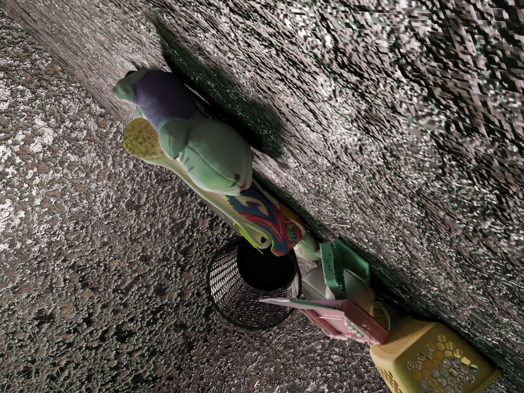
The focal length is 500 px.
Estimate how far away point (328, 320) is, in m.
0.862
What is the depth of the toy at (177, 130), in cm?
66.9
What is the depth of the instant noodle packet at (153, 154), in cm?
112.0
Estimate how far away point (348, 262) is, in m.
0.799
